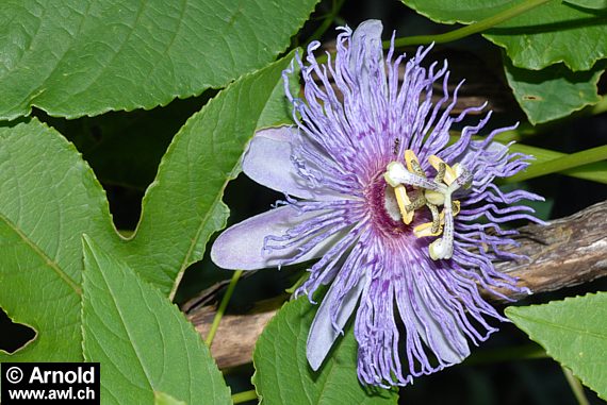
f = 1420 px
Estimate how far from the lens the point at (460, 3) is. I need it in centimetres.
Close to 28.6 cm.
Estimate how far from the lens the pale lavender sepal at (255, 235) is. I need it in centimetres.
Close to 26.5 cm.
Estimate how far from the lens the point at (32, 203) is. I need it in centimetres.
Close to 26.4 cm.
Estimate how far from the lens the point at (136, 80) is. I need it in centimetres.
Close to 27.0 cm.
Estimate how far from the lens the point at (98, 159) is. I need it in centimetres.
Close to 31.9 cm.
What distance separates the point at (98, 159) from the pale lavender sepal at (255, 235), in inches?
Best guess: 2.7 in.
